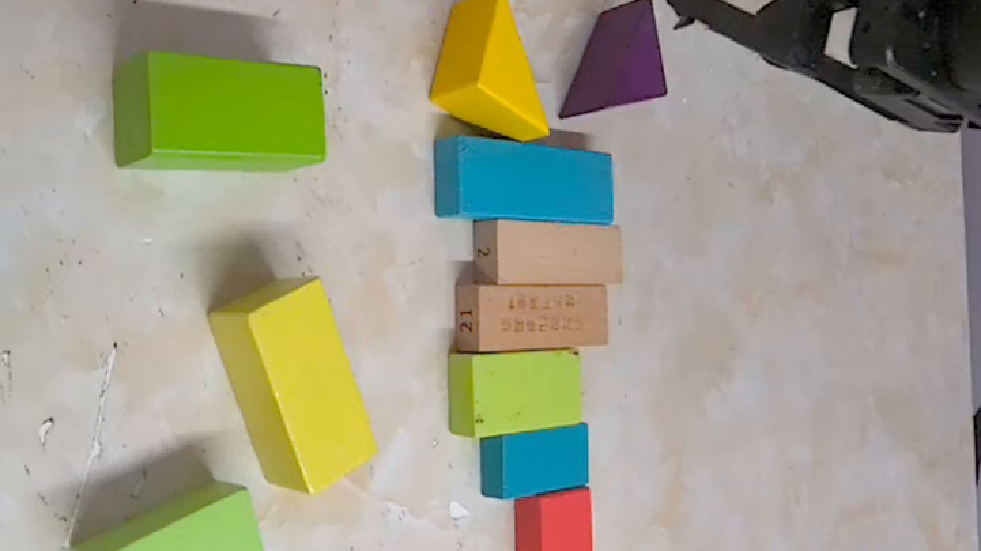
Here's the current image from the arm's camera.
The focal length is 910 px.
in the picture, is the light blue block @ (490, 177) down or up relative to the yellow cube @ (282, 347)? up
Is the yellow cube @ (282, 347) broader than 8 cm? no
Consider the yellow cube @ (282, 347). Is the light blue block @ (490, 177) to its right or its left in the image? right
